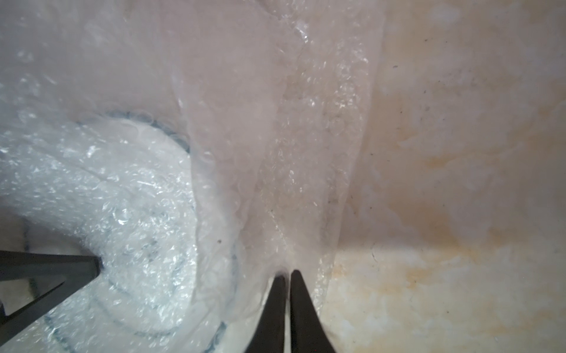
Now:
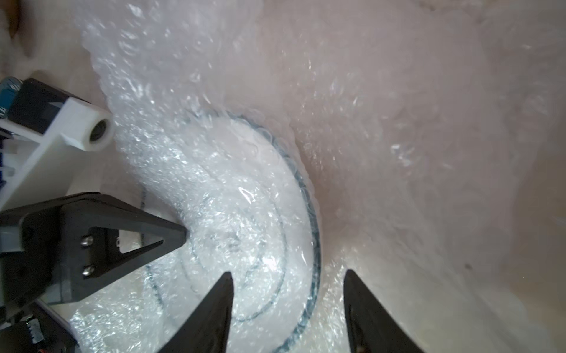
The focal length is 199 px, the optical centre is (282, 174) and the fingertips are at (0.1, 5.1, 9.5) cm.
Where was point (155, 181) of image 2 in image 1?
[35, 208]
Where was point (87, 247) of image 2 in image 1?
out of view
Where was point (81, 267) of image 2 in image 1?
out of view
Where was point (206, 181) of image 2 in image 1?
[97, 186]
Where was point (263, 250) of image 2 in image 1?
[184, 244]
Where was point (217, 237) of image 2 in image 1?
[130, 248]
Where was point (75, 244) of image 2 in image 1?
out of view
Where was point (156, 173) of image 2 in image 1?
[32, 196]
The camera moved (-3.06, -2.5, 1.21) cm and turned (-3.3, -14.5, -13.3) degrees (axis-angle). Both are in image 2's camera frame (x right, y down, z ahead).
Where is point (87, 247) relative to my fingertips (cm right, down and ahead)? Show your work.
Match in image 1: out of view, so can't triangulate
Depth by eye ≈ 15.0 cm
Right of the camera ≈ -14.9 cm
Down from the camera ≈ 5.2 cm
Offset = (right, down, depth) − fingertips = (-14.9, 5.2, 15.0) − (0.1, 5.1, 9.5) = (-15.0, 0.1, 5.5) cm
Between the fingers? no
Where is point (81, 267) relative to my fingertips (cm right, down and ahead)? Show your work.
Match in image 1: out of view, so can't triangulate
Depth by eye ≈ 14.5 cm
Right of the camera ≈ -14.8 cm
Down from the camera ≈ 6.4 cm
Offset = (right, down, depth) − fingertips = (-14.8, 6.4, 14.5) − (0.1, 5.1, 9.5) = (-14.9, 1.3, 5.0) cm
Between the fingers? no
